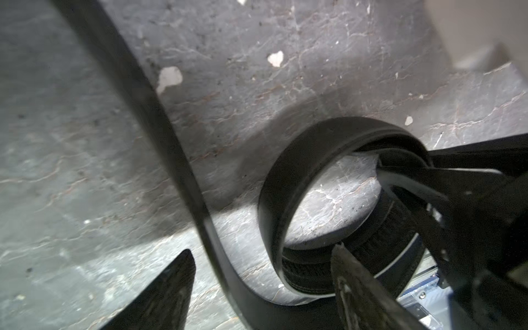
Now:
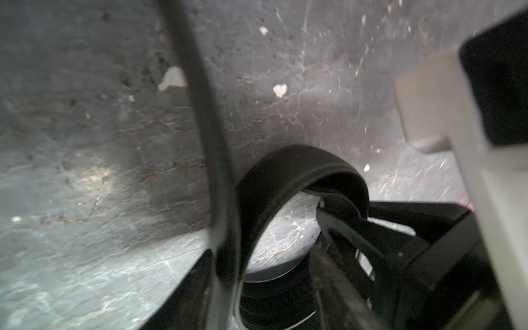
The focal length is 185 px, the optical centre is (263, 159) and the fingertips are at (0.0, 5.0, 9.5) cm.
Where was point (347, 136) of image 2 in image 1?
[372, 89]
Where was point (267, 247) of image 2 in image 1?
[302, 223]
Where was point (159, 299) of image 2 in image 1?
[210, 277]
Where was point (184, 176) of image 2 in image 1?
[202, 167]
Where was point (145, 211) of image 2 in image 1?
[177, 204]
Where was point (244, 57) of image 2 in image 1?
[228, 36]
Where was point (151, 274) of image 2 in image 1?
[198, 256]
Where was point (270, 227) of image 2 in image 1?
[301, 204]
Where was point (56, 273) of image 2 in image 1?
[125, 260]
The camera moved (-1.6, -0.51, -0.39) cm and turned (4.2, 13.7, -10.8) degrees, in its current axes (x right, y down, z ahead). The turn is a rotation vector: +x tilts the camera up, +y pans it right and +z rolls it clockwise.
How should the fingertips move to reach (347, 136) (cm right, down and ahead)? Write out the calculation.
Same point in image 1: (372, 89)
Lens distortion: small
Corrected for the turn = (372, 89) rotated by (-4.2, -13.7, 10.8) degrees = (326, 125)
Parallax in x = 326 - 347 = -21 px
Pixels from centre = 326 - 263 = 63 px
Depth = (focal length * move right - pixels from centre * move ahead) / parallax = (185 * (-1.6) - 63 * (-0.39)) / (-21) = (-296 - (-24.57)) / (-21) = -271.43 / (-21) = 12.9 cm
Right of the camera = (x - centre x) * depth / focal length = (347 - 263) * 12.9 / 185 = 5.9 cm
Down from the camera = (y - centre y) * depth / focal length = (136 - 159) * 12.9 / 185 = -1.6 cm
From the fingertips = (right, down, depth) - fingertips = (5.9, -1.6, 12.9) - (0.0, 5.0, 9.5) = (5.9, -6.6, 3.4) cm
Between the fingers? no
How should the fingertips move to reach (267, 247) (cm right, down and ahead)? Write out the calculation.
Same point in image 1: (302, 223)
Lens distortion: small
Corrected for the turn = (302, 223) rotated by (-4.2, -13.7, 10.8) degrees = (244, 240)
Parallax in x = 244 - 267 = -23 px
Pixels from centre = 244 - 263 = -19 px
Depth = (focal length * move right - pixels from centre * move ahead) / parallax = (185 * (-1.6) - (-19) * (-0.39)) / (-23) = (-296 - 7.41) / (-23) = -303.41 / (-23) = 13.2 cm
Right of the camera ≈ 0.3 cm
Down from the camera ≈ 5.9 cm
From the fingertips = (right, down, depth) - fingertips = (0.3, 5.9, 13.2) - (0.0, 5.0, 9.5) = (0.3, 0.9, 3.7) cm
Between the fingers? no
